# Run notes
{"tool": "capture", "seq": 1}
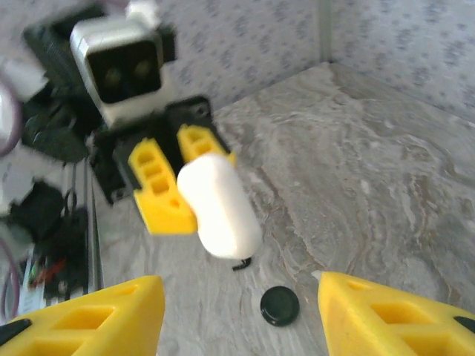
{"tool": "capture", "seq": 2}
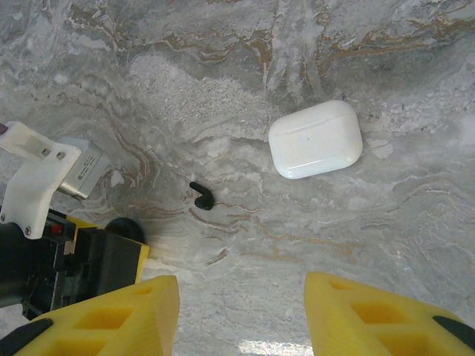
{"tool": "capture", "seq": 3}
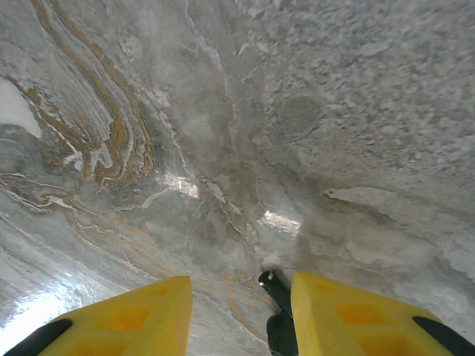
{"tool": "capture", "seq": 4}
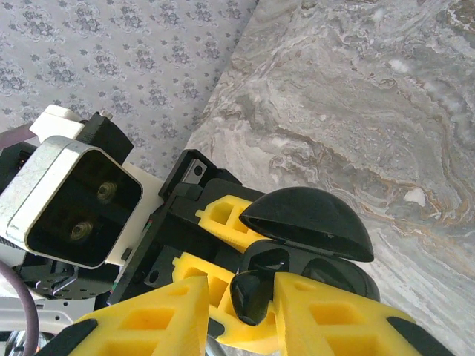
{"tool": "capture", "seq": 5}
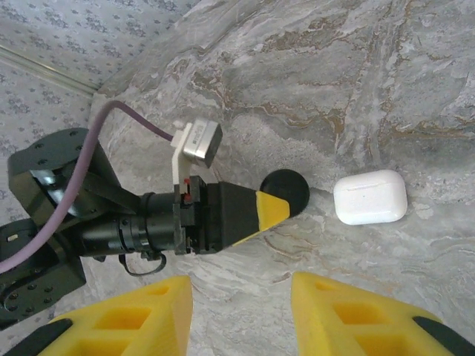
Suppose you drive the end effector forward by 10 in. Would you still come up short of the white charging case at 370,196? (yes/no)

No

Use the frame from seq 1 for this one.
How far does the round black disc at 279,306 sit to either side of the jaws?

Roughly 1.9 in right for the round black disc at 279,306.

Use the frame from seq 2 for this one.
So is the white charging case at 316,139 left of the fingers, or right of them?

Right!

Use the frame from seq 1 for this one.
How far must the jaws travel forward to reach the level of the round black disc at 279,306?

The round black disc at 279,306: 7.2 in.

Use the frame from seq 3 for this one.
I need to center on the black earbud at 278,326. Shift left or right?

From what I can see, right.

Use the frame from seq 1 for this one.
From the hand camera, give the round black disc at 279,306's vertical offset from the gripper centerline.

Offset is 8.9 in down.

